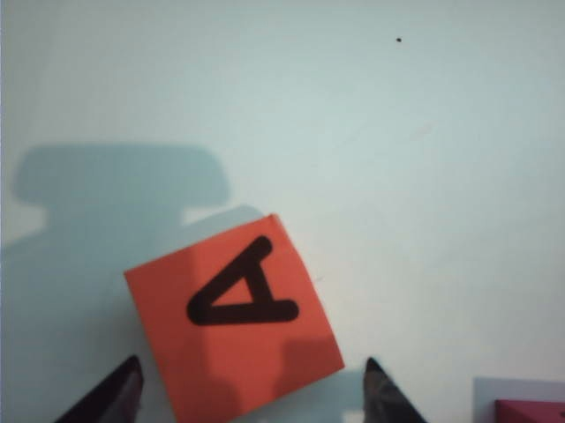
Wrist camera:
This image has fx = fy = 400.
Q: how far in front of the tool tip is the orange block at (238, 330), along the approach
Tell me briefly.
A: 1.8 cm.
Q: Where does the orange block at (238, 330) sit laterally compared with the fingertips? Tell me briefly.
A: Approximately 0.5 cm left.
